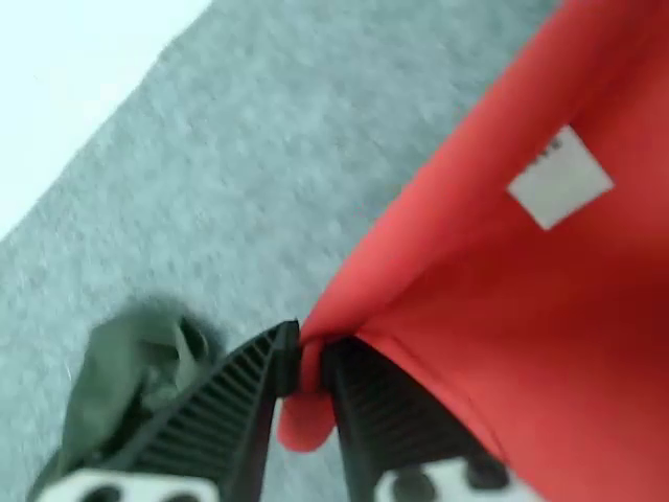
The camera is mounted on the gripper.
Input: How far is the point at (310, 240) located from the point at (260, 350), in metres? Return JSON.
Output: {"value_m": 0.099}
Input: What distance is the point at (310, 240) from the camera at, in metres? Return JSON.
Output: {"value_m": 0.211}
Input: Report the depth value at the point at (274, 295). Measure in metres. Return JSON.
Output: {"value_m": 0.215}
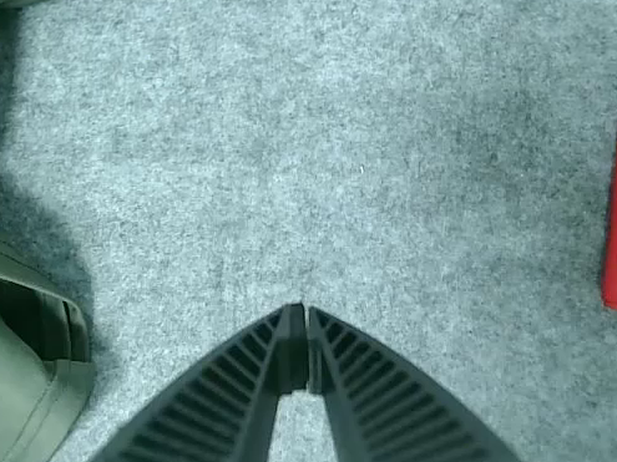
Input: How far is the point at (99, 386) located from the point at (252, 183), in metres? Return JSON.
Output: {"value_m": 0.112}
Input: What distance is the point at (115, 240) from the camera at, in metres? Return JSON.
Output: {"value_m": 0.249}
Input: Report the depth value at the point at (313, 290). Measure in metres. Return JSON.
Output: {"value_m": 0.248}
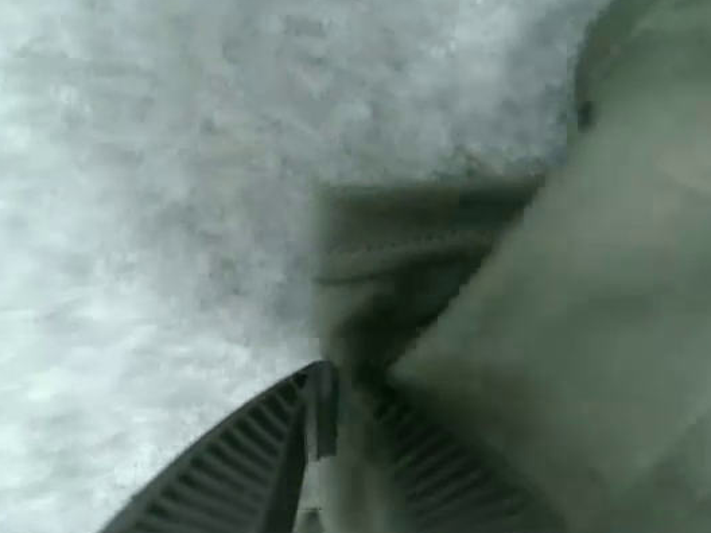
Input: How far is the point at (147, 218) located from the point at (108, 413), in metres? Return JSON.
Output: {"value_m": 0.055}
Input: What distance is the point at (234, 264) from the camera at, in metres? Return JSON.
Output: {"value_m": 0.149}
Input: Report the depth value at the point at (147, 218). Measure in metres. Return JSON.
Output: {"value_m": 0.144}
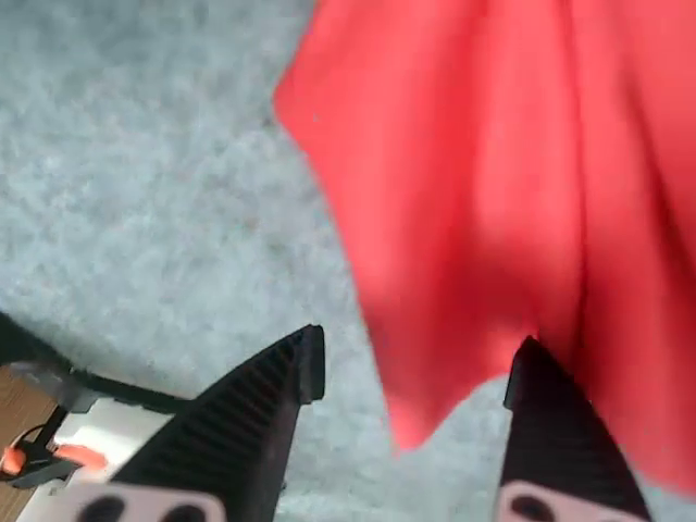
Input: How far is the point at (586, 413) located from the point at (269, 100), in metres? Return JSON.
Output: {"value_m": 0.087}
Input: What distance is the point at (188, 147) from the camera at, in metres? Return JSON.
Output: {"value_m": 0.112}
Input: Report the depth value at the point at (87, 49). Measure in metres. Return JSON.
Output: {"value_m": 0.099}
